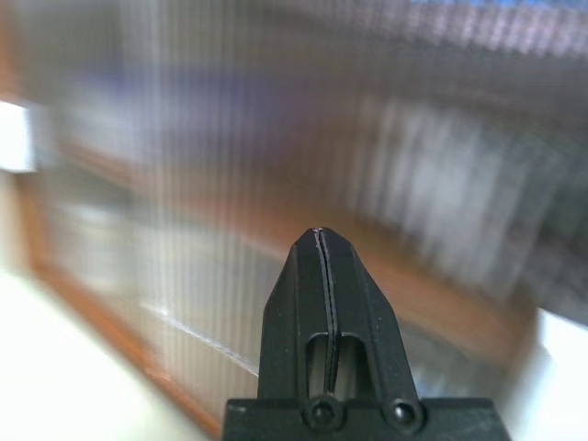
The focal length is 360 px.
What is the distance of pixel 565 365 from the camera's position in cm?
11.2

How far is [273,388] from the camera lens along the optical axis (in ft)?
0.21

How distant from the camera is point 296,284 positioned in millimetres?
80

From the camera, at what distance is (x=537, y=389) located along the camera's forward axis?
116mm

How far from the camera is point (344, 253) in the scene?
0.285ft

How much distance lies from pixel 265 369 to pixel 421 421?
2.7cm

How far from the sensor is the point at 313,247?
8.9 cm

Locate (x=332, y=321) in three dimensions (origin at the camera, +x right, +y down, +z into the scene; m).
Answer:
(0.008, 0.020, 0.071)

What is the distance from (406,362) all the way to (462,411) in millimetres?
12

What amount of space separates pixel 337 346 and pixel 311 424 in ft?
0.05

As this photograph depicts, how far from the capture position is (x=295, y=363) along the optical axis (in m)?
0.07

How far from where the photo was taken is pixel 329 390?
0.07 m

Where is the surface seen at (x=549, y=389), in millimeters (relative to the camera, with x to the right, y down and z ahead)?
(82, 53, 113)

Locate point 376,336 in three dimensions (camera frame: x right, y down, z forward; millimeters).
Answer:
(17, 22, 69)

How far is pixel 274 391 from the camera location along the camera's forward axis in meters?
0.06

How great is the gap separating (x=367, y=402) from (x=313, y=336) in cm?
1.5
